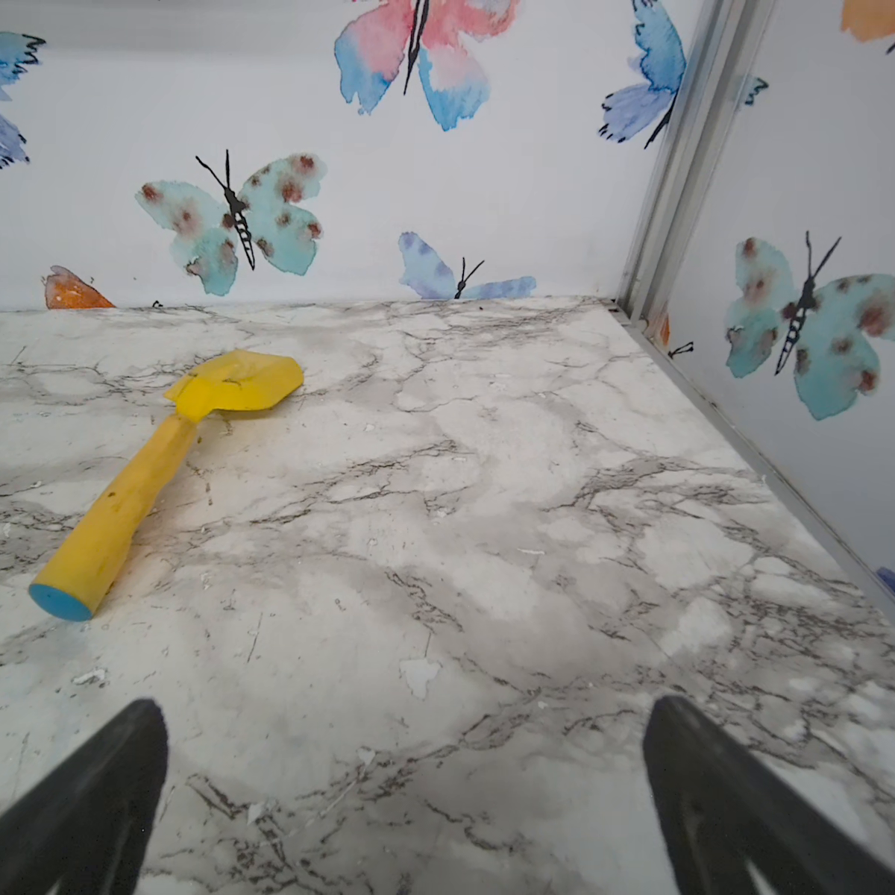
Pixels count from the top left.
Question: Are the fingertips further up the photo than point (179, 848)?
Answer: yes

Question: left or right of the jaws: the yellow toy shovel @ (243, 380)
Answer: left

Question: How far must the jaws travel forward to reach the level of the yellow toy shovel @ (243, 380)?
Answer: around 21.5 cm

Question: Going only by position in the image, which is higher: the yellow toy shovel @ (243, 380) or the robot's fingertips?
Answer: the yellow toy shovel @ (243, 380)

